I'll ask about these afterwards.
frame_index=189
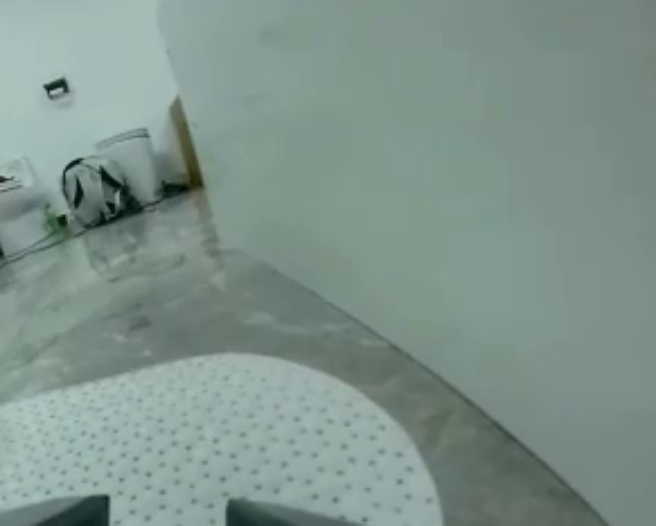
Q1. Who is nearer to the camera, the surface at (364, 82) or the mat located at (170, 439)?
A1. mat located at (170, 439)

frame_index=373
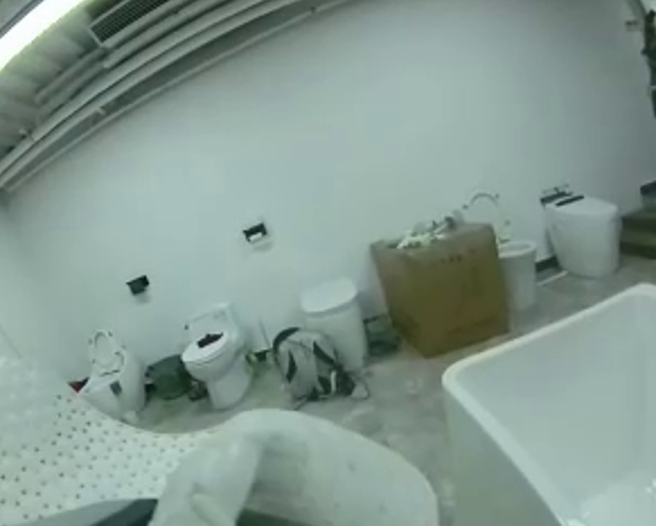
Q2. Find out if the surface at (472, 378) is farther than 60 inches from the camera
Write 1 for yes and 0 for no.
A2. 0

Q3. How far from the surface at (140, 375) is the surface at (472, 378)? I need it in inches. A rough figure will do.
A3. 104

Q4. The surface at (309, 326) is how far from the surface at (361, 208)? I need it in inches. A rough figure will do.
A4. 45

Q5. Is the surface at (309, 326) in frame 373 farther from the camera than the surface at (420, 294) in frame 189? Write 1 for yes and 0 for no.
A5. 1

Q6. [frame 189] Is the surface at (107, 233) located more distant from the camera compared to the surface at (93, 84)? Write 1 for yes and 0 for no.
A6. 0

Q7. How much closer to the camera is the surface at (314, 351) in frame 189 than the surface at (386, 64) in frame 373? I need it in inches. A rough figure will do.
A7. 96

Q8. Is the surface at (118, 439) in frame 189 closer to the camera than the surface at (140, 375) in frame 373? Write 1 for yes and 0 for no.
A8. 1

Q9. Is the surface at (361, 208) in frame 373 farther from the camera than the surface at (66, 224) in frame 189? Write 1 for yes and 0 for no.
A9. 1

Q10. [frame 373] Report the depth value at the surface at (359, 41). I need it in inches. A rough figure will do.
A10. 109

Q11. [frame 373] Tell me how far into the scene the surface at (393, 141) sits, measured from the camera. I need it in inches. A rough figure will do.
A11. 113

